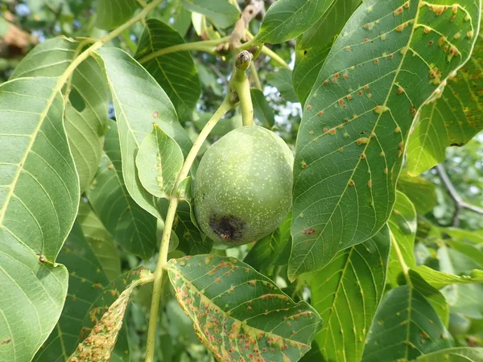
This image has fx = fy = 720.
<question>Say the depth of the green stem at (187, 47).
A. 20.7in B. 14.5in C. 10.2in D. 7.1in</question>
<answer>B.</answer>
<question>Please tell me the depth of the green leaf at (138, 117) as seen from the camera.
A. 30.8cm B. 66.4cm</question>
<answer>A.</answer>
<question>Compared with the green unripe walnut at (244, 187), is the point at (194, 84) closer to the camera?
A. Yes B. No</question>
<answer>B.</answer>
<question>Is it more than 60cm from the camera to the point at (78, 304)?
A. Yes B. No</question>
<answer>B.</answer>
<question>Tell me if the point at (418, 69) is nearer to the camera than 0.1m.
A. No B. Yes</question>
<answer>A.</answer>
